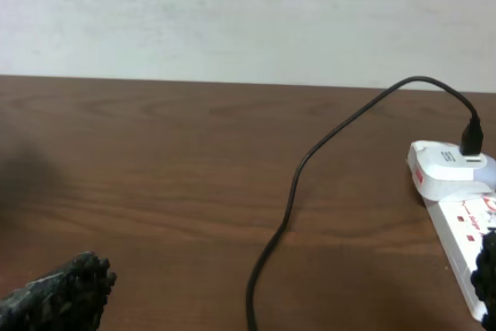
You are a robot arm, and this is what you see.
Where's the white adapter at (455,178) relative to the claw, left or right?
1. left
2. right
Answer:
2
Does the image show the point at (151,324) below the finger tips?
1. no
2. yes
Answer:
2
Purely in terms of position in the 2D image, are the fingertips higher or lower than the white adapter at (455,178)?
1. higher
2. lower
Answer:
2
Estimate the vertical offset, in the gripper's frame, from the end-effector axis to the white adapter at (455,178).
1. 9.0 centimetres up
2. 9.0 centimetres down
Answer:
2
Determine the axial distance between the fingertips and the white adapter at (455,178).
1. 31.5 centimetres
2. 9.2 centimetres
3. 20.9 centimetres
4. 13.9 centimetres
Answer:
3
